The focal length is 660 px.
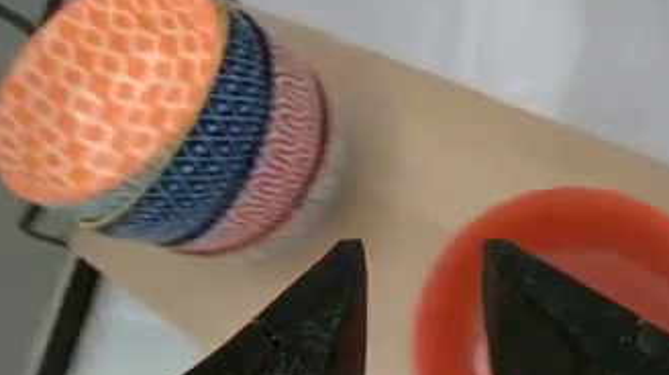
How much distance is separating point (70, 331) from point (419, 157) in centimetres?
37.6

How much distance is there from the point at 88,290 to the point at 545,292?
1.885ft

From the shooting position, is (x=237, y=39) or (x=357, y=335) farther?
(x=237, y=39)

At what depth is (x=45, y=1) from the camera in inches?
82.70

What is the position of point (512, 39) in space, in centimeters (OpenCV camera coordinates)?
(14.8, -12.3, 53.7)

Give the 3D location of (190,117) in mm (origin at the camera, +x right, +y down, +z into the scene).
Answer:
(-54, -27, 253)

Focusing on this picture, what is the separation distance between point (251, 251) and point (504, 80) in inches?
11.73

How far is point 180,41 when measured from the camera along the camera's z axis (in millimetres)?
266

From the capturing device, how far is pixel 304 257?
1.214 feet

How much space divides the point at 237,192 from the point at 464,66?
0.323 m

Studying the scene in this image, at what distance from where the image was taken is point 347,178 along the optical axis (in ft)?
1.251

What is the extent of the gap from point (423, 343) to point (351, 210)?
109mm

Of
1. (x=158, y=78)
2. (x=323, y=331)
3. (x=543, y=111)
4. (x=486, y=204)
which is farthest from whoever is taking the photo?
(x=543, y=111)

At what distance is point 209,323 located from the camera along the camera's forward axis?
378 mm

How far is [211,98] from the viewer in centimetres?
25.6

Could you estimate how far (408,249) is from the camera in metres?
0.356

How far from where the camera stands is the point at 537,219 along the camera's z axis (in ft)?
0.935

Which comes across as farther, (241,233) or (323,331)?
(241,233)

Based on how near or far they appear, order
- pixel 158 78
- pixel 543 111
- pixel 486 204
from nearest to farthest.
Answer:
pixel 158 78
pixel 486 204
pixel 543 111

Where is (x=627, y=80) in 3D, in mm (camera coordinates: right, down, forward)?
(225, -82, 492)

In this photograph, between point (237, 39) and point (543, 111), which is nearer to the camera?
point (237, 39)

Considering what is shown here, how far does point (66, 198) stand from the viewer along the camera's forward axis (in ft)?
0.863

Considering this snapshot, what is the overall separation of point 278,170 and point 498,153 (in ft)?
0.436
